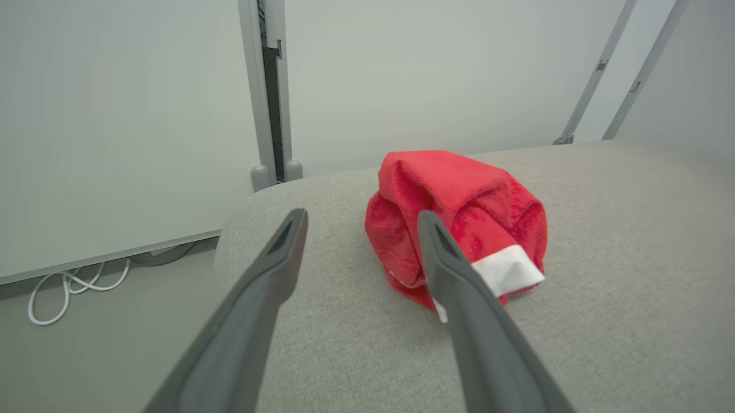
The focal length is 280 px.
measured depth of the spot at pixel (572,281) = 0.262m
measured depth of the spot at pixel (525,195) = 0.211m
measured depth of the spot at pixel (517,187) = 0.212m
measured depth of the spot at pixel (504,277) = 0.161m
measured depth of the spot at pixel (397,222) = 0.202m
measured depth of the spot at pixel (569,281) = 0.261m
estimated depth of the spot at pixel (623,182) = 0.443m
